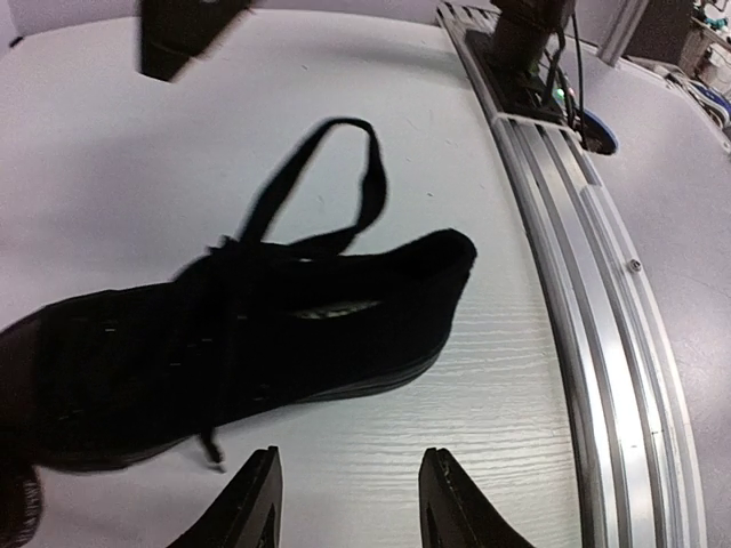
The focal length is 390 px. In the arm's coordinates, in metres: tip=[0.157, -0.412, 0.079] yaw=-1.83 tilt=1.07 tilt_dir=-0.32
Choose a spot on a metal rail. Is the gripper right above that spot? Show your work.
Metal rail: at (641, 499)
Spot straight below the gripper: (336, 484)
Offset right in the image ≈ 0.170 m
Offset up in the image ≈ -0.030 m
Image right, in the arm's axes = (cos(yaw), sin(yaw)) = (cos(-1.83), sin(-1.83)) = (-0.256, -0.967)
Image up, in the arm's axes = (-sin(yaw), cos(yaw)) = (0.967, -0.256)
Move = offset right × image right + offset up × image up = 0.170 × (-0.256, -0.967) + (-0.030) × (0.967, -0.256) = (-0.073, -0.157) m
Goal = tip + move = (0.157, -0.412) + (-0.073, -0.157) = (0.084, -0.569) m
Length of the move = √((-0.073)² + (-0.157)²) = 0.173 m
Lined up (within 0.02 m)? 0.173 ≥ 0.02, so no
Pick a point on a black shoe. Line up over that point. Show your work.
Black shoe: at (263, 328)
Spot straight below the gripper: (336, 484)
Offset right in the image ≈ -0.033 m
Offset up in the image ≈ 0.052 m
Image right, in the arm's axes = (cos(yaw), sin(yaw)) = (cos(-1.83), sin(-1.83)) = (-0.256, -0.967)
Image up, in the arm's axes = (-sin(yaw), cos(yaw)) = (0.967, -0.256)
Move = offset right × image right + offset up × image up = -0.033 × (-0.256, -0.967) + 0.052 × (0.967, -0.256) = (0.059, 0.019) m
Goal = tip + move = (0.157, -0.412) + (0.059, 0.019) = (0.216, -0.393) m
Length of the move = √(0.059² + 0.019²) = 0.062 m
Lined up before moving (within 0.02 m)? 0.062 ≥ 0.02, so no
